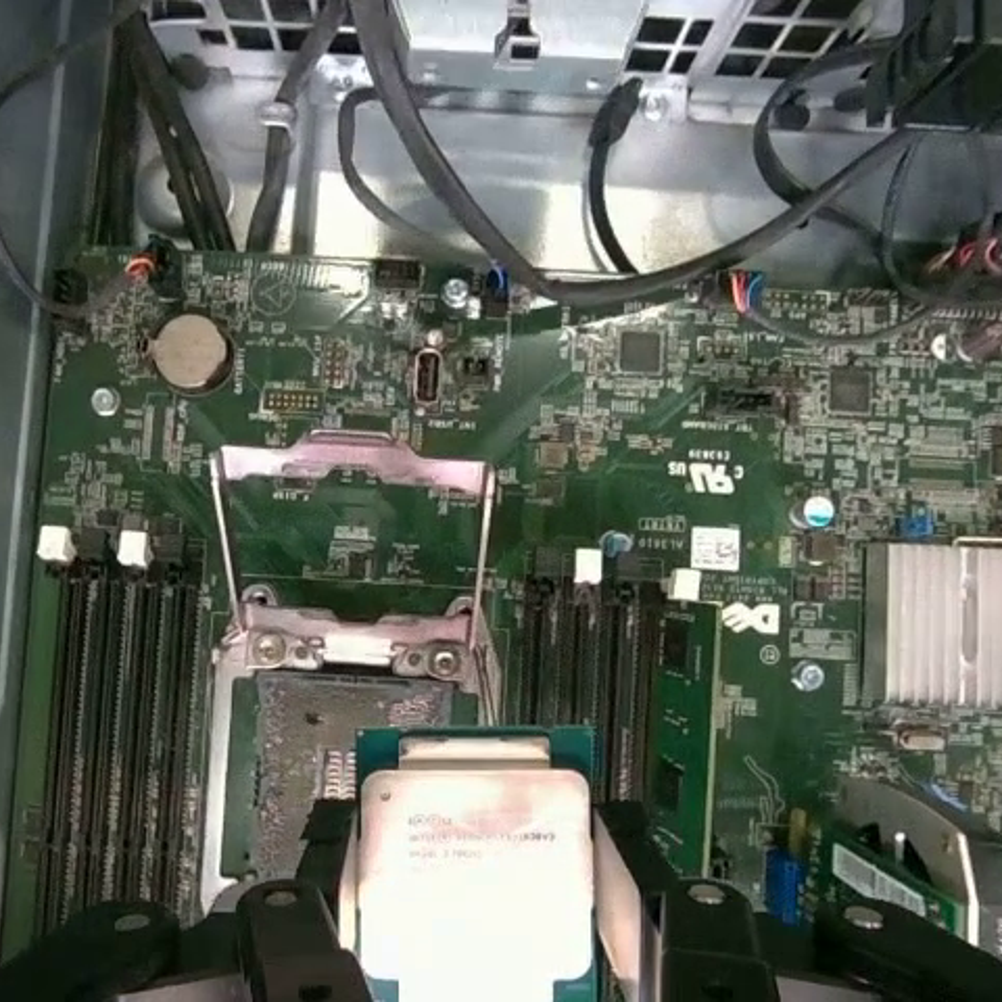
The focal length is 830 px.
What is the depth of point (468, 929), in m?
0.151
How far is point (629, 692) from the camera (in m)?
0.217
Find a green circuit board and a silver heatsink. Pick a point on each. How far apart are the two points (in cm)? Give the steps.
Green circuit board: at (666, 437), depth ≈ 22.6 cm
Silver heatsink: at (959, 631), depth ≈ 20.9 cm
Difference in the image plane ≈ 8.7 cm
Depth difference = 22.6 - 20.9 = 1.7 cm
Distance = sqrt(difference in the image plane^2 + depth difference^2) = sqrt(8.7^2 + 1.7^2) = 8.9 cm
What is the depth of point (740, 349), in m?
0.227
